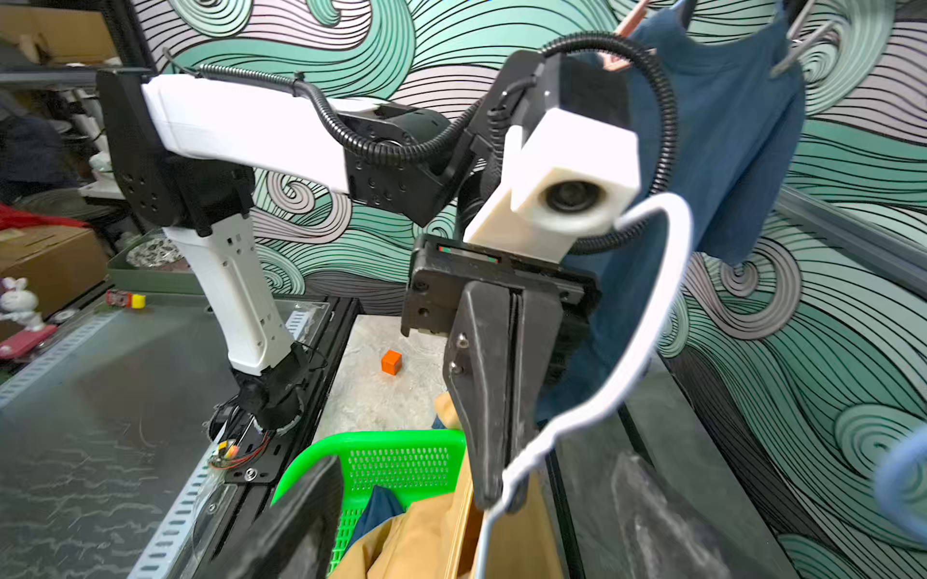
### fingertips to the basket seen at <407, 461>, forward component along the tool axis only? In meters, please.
The remaining forward travel before the fingers are even with the basket seen at <407, 461> is 0.241 meters.

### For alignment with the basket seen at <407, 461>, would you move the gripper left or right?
From the hand's current position, the basket seen at <407, 461> is to the left.

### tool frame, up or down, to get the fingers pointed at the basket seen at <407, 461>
In gripper coordinates, the vertical direction toward the basket seen at <407, 461> is down.

